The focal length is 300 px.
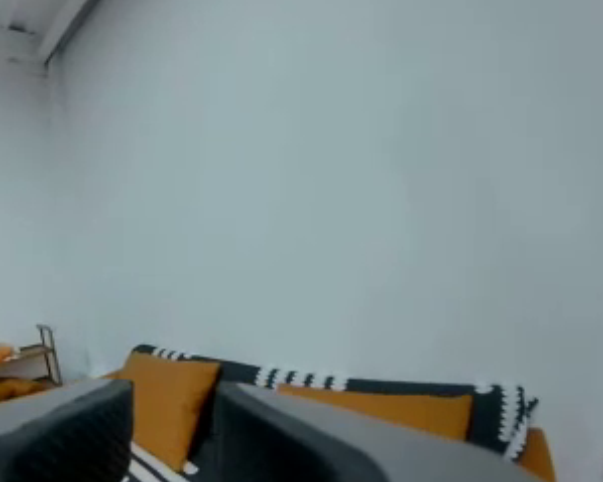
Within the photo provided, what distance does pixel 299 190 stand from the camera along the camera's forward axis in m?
0.952

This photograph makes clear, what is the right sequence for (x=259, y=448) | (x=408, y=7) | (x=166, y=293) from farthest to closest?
(x=166, y=293) > (x=408, y=7) > (x=259, y=448)

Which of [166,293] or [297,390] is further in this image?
[166,293]

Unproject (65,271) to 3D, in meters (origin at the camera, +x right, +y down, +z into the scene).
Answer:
(-1.478, 0.215, 1.531)

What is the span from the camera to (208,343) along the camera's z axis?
1112mm

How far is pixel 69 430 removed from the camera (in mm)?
58

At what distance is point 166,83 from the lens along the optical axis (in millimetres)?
1158

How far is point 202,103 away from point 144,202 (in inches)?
20.62

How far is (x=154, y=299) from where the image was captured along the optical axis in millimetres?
1225

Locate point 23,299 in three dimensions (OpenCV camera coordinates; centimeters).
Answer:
(-159.0, 38.1, 125.5)

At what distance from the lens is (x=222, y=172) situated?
1.063 m

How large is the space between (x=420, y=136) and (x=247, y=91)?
1.911 ft

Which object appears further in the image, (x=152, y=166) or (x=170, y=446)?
(x=152, y=166)

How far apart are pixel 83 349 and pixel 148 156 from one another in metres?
1.345

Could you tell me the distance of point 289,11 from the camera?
915 mm

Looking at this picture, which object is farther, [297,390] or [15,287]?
[15,287]

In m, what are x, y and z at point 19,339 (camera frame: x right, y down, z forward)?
(-1.559, 0.622, 1.184)

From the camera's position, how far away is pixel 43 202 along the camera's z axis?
1476 mm

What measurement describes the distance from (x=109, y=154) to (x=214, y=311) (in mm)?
1029

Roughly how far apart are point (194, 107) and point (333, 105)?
0.568 meters

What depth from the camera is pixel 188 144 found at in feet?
3.676

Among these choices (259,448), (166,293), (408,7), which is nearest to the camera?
(259,448)

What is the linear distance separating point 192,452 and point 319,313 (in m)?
0.629
